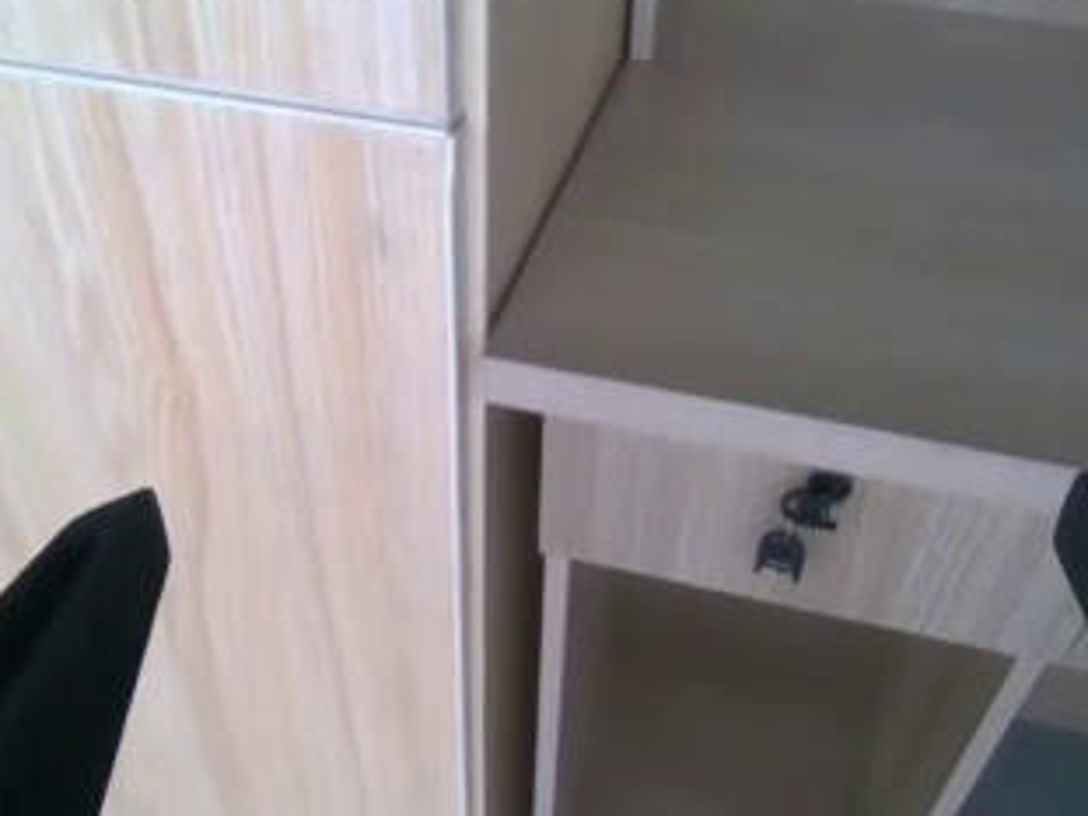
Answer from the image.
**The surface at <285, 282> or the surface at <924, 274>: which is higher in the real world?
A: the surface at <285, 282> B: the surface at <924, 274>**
A

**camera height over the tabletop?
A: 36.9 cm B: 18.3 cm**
A

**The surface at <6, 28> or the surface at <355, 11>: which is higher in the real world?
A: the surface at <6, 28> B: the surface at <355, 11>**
B

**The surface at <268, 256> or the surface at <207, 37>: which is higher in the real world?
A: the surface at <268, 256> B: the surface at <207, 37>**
B

